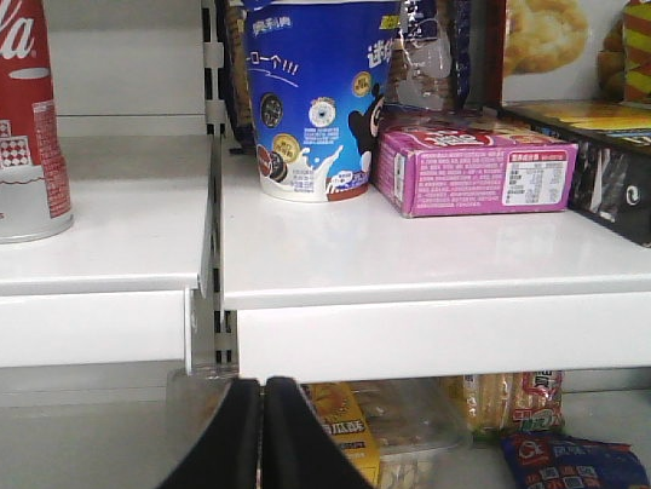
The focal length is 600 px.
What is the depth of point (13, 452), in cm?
60.3
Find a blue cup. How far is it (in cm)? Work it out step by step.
Pixel: (318, 96)
Edges: (251, 101), (384, 101)
Size in pixels = 384 − 251 = 133 px
True size ≈ 7.5 cm
Distance = focal length × true size / size in pixels = 600 × 7.5 / 133 = 33.8 cm
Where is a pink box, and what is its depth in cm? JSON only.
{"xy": [477, 164], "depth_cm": 29.9}
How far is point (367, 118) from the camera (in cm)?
33.0
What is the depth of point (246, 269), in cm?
25.3
